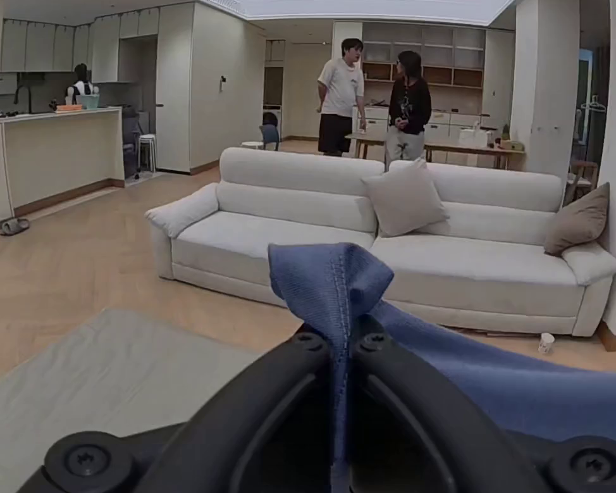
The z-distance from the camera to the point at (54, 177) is 3.2 m.
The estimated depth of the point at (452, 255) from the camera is 1.8 m.
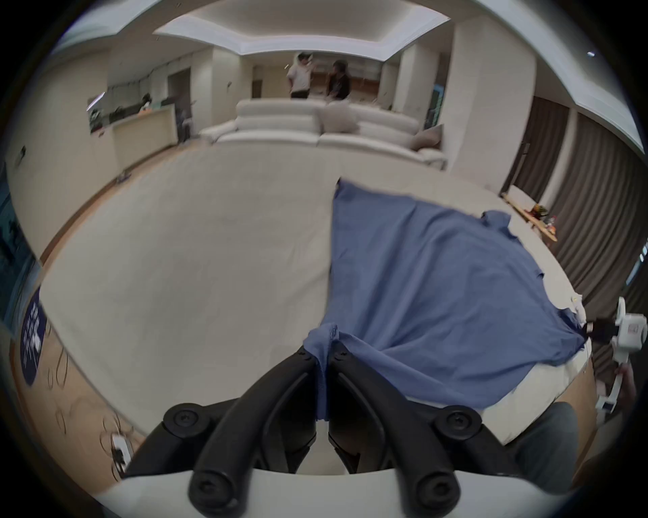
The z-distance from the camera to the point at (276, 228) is 0.3 m.
